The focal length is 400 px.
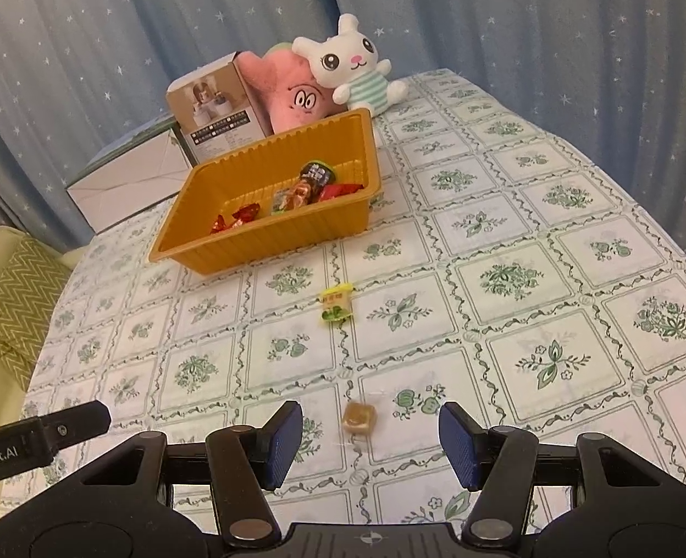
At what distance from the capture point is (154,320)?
45.3 cm

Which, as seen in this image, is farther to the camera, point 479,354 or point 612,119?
point 612,119

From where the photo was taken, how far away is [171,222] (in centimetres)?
47.3

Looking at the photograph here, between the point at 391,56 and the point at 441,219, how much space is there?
540 mm

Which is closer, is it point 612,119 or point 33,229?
point 612,119

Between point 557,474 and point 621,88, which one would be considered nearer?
point 557,474

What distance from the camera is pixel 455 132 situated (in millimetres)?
529

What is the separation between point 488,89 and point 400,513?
894mm

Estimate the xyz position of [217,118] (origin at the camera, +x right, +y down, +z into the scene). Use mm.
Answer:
(-217, -277, 647)

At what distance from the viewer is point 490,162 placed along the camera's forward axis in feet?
1.50

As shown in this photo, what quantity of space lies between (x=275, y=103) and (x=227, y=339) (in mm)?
448

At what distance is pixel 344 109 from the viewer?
703 millimetres

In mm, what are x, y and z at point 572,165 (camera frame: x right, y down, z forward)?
(260, -136, 407)

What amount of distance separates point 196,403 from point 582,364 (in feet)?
1.04

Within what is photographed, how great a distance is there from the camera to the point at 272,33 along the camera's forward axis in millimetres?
785

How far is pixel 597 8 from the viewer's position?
60.5 cm

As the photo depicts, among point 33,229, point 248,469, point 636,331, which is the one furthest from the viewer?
point 33,229

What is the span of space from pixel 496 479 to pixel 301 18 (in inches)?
34.07

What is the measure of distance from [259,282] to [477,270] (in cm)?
22.4

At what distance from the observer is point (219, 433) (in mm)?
90

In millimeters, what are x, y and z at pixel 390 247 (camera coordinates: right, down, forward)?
(46, -31, 402)

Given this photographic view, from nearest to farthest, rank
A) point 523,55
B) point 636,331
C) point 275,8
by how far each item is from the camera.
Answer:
1. point 636,331
2. point 275,8
3. point 523,55

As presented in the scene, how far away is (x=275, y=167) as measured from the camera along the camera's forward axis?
1.829 ft
